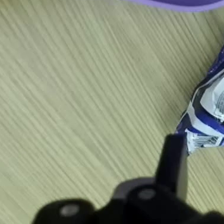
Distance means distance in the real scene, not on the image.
The distance separating the point at (114,220) and the point at (21,195) is roughly 31.2 cm.
Seen from the camera, the point at (114,220) lies at a depth of 11.7 cm.
The photo places the point at (7,199) at a depth of 41.9 cm.
The distance between the lens and the point at (26,31) is 34.9 cm.
The estimated depth of the point at (184,220) from the camera is 9.9 cm.
The distance from the camera to the point at (74,125) is 37.9 cm.
